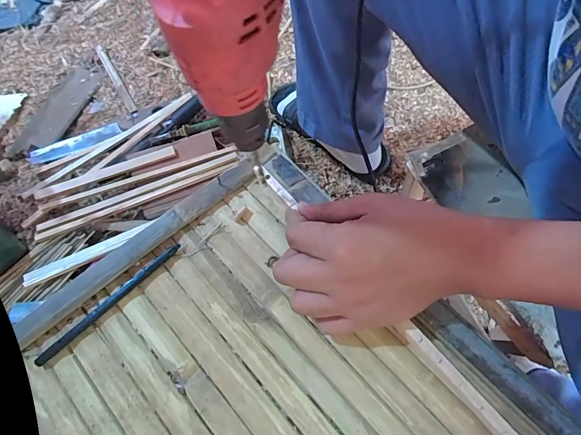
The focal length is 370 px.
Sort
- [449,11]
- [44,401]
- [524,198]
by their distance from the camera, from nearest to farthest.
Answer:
[44,401] → [449,11] → [524,198]

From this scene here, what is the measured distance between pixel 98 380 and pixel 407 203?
26.6 centimetres

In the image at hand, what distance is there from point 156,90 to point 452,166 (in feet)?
2.317

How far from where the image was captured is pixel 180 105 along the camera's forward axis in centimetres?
80.4

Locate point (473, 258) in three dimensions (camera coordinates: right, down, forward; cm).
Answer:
(11.8, 2.6, 23.6)

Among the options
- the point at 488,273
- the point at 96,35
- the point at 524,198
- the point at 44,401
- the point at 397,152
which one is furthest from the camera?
the point at 96,35

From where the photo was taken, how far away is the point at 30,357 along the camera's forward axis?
28.4 cm

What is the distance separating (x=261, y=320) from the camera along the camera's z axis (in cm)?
29.1

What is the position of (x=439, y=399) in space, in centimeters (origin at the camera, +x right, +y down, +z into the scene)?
(10.6, 13.0, 26.1)

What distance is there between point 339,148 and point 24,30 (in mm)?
940

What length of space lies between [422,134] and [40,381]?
29.06 inches

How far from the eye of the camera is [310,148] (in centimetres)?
75.7

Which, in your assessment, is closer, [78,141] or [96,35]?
[78,141]

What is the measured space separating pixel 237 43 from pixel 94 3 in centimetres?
111.1

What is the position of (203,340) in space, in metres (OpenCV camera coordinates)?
(-0.068, 0.097, 0.287)

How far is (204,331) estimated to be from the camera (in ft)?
0.949

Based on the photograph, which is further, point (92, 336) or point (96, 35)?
point (96, 35)

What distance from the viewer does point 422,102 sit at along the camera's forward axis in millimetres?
789

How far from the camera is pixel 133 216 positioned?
73.6cm

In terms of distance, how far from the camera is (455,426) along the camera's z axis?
0.253 metres

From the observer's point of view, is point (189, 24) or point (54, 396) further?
point (54, 396)

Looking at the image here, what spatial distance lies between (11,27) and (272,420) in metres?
1.233

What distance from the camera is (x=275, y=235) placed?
0.319m
